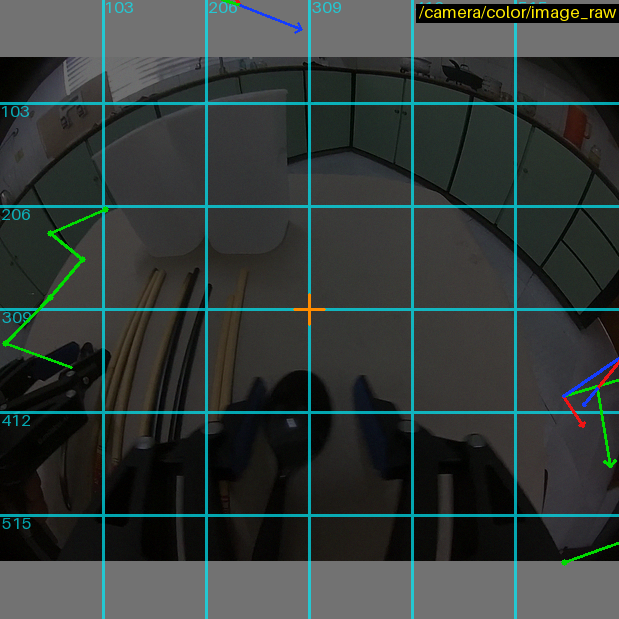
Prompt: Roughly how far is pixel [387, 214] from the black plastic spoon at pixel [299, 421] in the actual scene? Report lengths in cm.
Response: 20.3 cm.

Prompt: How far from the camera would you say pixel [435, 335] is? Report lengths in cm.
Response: 13.7 cm.

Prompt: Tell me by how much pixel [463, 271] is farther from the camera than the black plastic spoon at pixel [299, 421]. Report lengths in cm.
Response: 7.0 cm.

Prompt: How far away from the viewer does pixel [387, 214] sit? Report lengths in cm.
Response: 20.9 cm.

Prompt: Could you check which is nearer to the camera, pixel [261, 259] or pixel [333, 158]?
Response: Pixel [261, 259].

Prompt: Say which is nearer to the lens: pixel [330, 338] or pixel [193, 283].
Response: Pixel [330, 338].

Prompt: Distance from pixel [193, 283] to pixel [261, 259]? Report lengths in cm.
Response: 5.7 cm.

